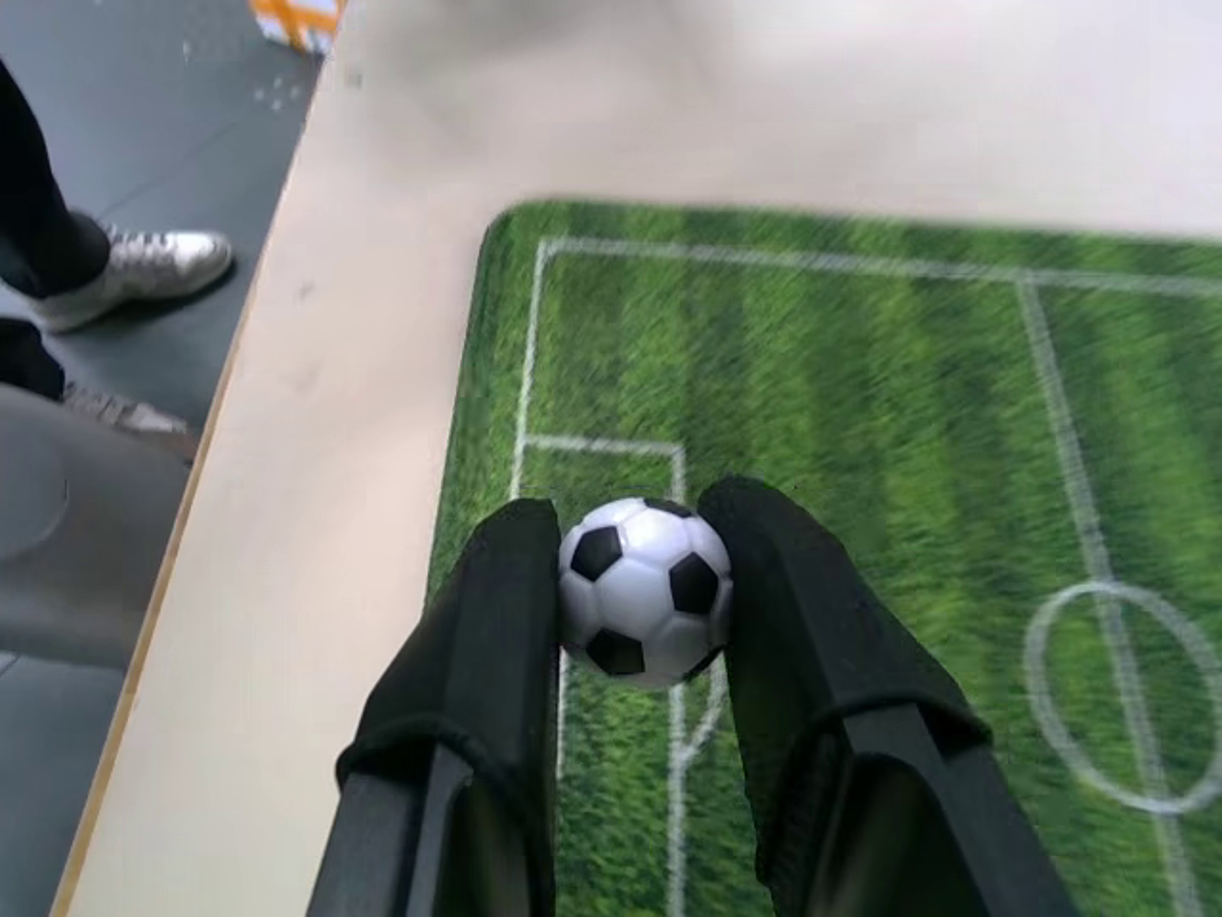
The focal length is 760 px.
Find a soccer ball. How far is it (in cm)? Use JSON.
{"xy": [644, 589], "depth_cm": 7.9}
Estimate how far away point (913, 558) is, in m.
0.14
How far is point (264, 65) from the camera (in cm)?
113.2
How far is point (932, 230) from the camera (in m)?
0.17
